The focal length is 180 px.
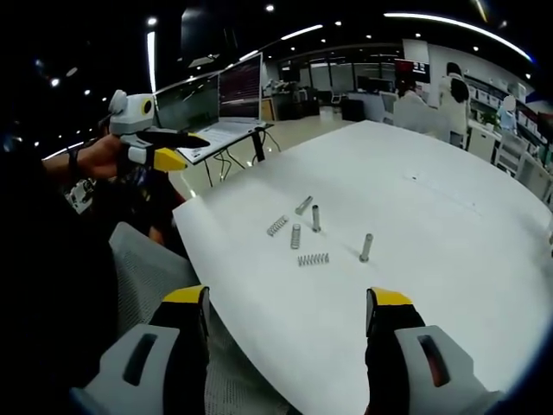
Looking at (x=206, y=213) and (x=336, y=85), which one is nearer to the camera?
(x=206, y=213)

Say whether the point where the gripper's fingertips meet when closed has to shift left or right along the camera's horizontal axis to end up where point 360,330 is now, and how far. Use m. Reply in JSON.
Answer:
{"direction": "right", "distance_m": 0.100}

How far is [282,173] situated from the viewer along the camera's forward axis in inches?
22.21

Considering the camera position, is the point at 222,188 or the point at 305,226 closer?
the point at 305,226

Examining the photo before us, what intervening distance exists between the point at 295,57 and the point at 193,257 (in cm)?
621.4

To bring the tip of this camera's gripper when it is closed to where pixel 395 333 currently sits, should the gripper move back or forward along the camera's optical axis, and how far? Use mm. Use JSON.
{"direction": "back", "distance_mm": 79}

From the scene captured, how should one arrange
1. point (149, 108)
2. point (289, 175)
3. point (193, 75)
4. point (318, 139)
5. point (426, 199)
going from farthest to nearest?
1. point (193, 75)
2. point (318, 139)
3. point (289, 175)
4. point (426, 199)
5. point (149, 108)

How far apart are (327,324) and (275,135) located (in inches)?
152.53

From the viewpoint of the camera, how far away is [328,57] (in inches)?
155.00

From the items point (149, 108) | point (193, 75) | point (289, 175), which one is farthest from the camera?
point (193, 75)

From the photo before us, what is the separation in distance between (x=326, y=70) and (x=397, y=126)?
4925 millimetres

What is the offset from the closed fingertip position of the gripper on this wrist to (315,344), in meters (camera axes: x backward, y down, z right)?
(-0.066, 0.114, 0.038)

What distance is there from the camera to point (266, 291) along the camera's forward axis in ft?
0.881

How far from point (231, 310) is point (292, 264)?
0.129 meters

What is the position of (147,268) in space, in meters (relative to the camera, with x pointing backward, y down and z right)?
(-0.219, 0.090, -0.215)

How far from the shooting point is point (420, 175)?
17.46 inches

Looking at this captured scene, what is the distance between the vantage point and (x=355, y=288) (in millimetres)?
246

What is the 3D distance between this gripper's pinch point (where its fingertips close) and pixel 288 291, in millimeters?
152

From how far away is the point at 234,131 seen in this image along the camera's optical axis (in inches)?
21.23

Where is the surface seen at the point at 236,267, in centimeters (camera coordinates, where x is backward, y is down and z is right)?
(-31.5, 10.2, -8.6)

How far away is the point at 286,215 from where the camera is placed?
1.327 feet

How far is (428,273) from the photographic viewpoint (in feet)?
0.739

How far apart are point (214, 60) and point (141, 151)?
21.421 ft

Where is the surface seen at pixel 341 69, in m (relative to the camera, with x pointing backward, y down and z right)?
(-4.024, -4.203, 1.722)

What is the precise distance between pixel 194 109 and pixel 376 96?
16.987 ft

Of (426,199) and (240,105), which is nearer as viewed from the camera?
(426,199)

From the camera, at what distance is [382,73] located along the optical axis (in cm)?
350.7
